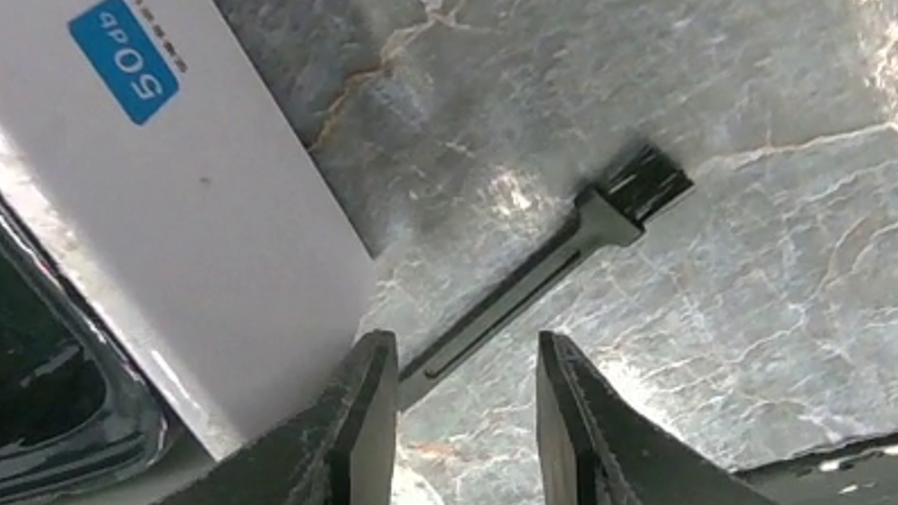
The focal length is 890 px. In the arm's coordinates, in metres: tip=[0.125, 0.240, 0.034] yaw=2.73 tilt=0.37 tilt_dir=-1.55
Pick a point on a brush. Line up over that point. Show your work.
Brush: pixel (611, 214)
Where the gripper would land: (489, 268)
Offset right in the image ~ 0.023 m
Offset up in the image ~ 0.015 m
Image right, in the arm's axes = (cos(yaw), sin(yaw)) = (cos(2.73), sin(2.73)) = (-0.916, 0.400)
Image up, in the arm's axes = (-sin(yaw), cos(yaw)) = (-0.400, -0.916)
Move = offset right * image right + offset up * image up = 0.023 * (-0.916, 0.400) + 0.015 * (-0.400, -0.916) = (-0.027, -0.005) m
Goal = tip + move = (0.125, 0.240) + (-0.027, -0.005) = (0.098, 0.235) m
Distance to move = sqrt((-0.027)**2 + (-0.005)**2) = 0.027 m
Lined up before moving (within 0.02 m)? 0.027 >= 0.02, so no
